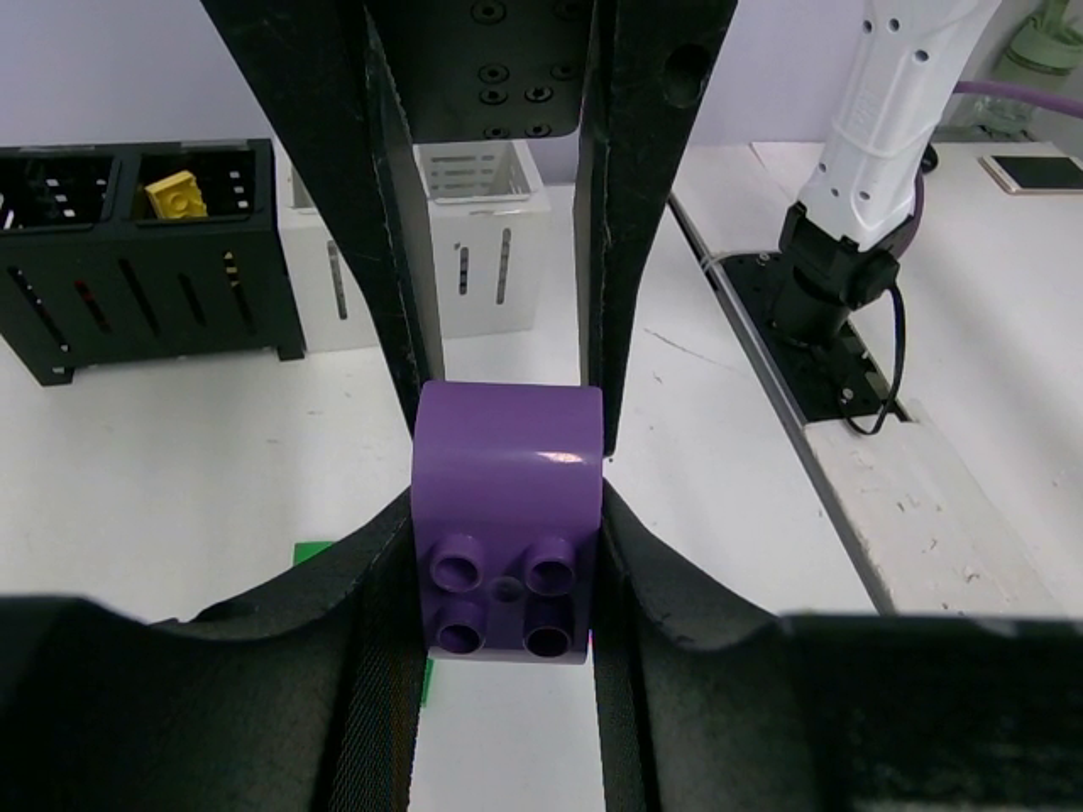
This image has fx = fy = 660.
<question>Is it correct to say that the purple lego seen at x=508, y=491 sits farther from the camera than the yellow lego seen at x=175, y=195?</question>
<answer>no</answer>
<question>Cutting the print down the middle and keeping only the left piece, would you still have most of the yellow lego seen at x=175, y=195?</question>
<answer>yes</answer>
<question>If the purple lego seen at x=508, y=491 were moved to exactly where the yellow lego seen at x=175, y=195 is, would it look smaller in the photo?</question>
<answer>yes</answer>
<question>Looking at a see-through print of this image from behind, is the yellow lego seen at x=175, y=195 to the left or right of the purple lego seen at x=508, y=491?</question>
<answer>right</answer>
